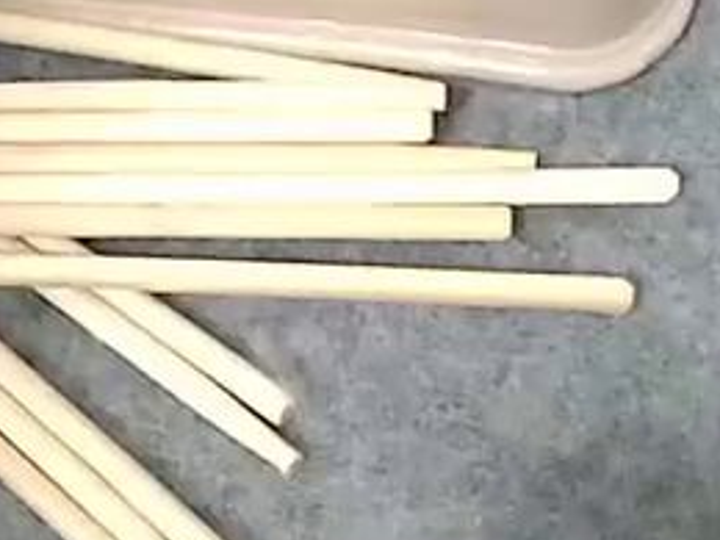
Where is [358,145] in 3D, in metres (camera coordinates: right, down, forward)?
(0.000, -0.021, 0.214)

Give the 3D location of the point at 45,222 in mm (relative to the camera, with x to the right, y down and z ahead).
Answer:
(-55, -8, 219)

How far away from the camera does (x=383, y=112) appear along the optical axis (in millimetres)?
214

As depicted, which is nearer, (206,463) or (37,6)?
(206,463)

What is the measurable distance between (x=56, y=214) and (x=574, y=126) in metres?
0.090

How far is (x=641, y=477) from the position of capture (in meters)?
0.189

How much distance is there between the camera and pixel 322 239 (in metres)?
0.216

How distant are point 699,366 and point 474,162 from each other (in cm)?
4.9

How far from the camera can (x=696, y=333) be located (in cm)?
19.7

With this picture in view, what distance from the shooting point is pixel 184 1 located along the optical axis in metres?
0.223

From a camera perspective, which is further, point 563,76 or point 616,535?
point 563,76

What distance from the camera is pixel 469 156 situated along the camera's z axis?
0.209 meters

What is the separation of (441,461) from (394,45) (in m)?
0.072

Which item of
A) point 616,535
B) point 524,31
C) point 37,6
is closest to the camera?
point 616,535

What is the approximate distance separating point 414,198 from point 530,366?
0.111ft

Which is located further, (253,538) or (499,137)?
(499,137)

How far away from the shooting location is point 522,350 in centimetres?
20.1

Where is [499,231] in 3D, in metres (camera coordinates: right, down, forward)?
(0.023, -0.006, 0.205)

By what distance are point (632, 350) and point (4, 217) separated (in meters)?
0.110

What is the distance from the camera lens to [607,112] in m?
0.215

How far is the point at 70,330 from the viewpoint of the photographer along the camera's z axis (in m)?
0.218

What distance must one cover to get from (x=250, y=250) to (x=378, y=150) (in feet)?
0.092

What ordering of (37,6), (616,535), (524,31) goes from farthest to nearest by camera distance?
(37,6) → (524,31) → (616,535)
